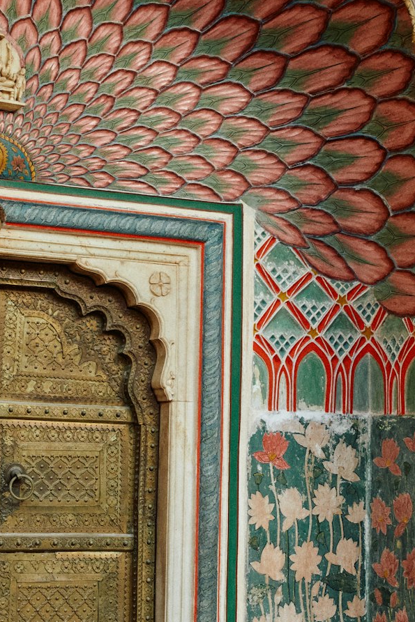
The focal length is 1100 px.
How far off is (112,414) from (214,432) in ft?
1.09

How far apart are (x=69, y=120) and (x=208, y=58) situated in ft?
1.53

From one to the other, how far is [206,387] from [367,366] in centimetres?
63

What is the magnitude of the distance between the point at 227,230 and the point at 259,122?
369 mm

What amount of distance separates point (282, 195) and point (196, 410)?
2.55ft

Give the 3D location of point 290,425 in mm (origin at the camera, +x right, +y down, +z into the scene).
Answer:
(279, 385, 3693)

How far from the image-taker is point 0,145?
3315mm

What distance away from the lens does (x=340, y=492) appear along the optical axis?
3.73 metres

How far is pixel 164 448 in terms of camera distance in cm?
351

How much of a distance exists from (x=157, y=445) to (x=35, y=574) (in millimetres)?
562

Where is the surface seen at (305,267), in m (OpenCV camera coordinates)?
(0.34, -0.15, 3.79)

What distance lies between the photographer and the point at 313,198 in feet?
12.1

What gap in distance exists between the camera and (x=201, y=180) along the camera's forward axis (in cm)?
360

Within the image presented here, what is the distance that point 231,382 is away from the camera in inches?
141

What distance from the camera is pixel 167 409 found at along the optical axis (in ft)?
11.5

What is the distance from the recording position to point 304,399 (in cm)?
373

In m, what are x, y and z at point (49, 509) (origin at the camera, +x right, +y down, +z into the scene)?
(-0.49, 0.62, 3.41)

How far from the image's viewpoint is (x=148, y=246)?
11.6ft
